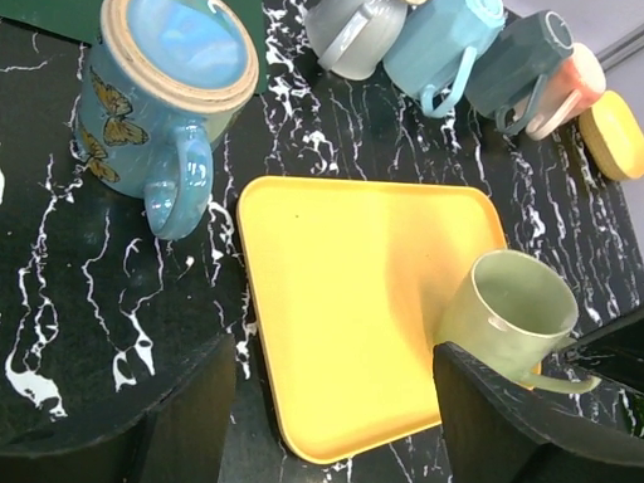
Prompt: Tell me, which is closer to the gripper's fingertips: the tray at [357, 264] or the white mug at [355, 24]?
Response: tray

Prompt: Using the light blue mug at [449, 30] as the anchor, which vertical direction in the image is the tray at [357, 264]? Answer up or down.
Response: down

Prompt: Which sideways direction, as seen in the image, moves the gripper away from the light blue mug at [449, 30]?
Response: left

